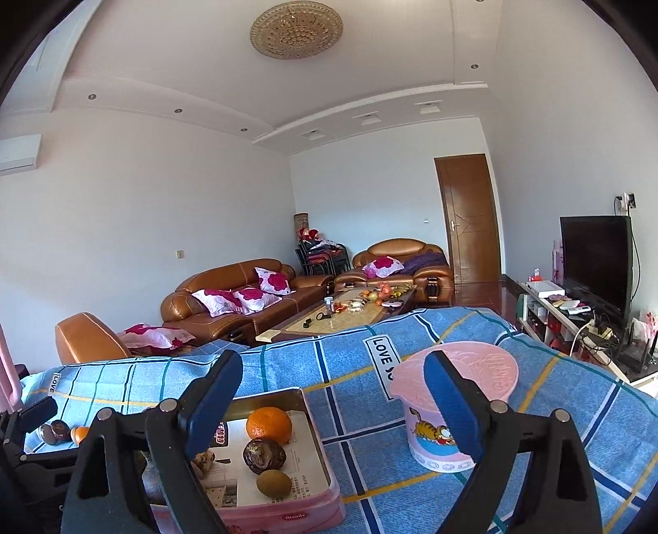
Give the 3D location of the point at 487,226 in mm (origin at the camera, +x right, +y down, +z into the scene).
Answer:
(2507, -909, 3446)

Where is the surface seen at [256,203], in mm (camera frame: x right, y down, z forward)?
(-1146, -1207, 3616)

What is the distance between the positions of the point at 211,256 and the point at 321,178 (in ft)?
8.184

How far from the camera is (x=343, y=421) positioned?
24.8cm

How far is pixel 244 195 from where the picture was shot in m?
3.385

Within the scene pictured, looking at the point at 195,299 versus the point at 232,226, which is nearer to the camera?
the point at 195,299

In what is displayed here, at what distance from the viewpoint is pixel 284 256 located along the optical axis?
4.118 m

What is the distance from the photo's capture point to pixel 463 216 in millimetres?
3572

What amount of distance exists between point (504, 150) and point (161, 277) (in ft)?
14.839

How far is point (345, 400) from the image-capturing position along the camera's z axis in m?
0.270

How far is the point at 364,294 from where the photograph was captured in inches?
76.43

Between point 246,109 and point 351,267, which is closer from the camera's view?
point 246,109

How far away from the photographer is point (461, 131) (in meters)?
3.249

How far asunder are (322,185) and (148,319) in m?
3.534

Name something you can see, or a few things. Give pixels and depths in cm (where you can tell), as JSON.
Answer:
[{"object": "pink cartoon cup", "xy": [427, 431], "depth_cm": 15.0}, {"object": "kiwi", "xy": [273, 483], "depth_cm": 14.8}, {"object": "dark fruit", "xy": [263, 456], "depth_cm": 17.3}, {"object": "tin", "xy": [288, 507]}]

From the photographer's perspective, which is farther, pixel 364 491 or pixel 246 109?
pixel 246 109

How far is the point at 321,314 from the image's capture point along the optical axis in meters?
1.756

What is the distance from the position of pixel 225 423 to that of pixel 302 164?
480.5 cm
